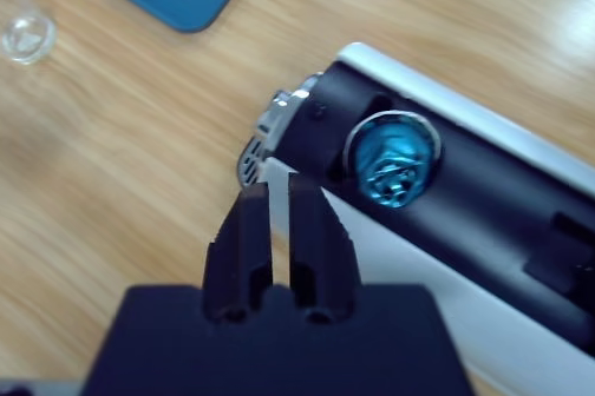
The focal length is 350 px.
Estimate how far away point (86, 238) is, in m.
0.38
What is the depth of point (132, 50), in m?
0.40
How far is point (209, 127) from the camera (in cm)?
38.1
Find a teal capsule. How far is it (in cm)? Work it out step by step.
Position in the image: (394, 159)
Edges: (369, 199), (413, 112)
Size in pixels = sqrt((413 - 369)^2 + (199 - 112)^2) = 97 px
True size: about 3.6 cm
Depth = focal length * true size / size in pixels = 350 * 3.6 / 97 = 13.0 cm
